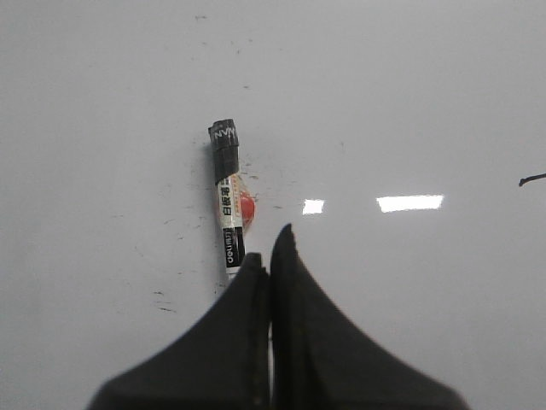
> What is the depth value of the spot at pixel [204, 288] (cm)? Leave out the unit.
32.2
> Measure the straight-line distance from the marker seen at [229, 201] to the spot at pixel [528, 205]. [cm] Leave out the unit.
22.8
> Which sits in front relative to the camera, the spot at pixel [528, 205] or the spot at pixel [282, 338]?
spot at pixel [282, 338]
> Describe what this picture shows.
A black and white marker with printed characters lies against a pale, shiny surface with something round and red behind it, while a blurry dark gripper points in from the bottom.
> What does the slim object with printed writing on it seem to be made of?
It seems to be made of plastic.
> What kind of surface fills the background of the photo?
It is a smooth, pale surface that looks like a whiteboard, with a few stray dark marks.
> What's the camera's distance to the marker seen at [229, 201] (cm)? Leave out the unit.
30.3
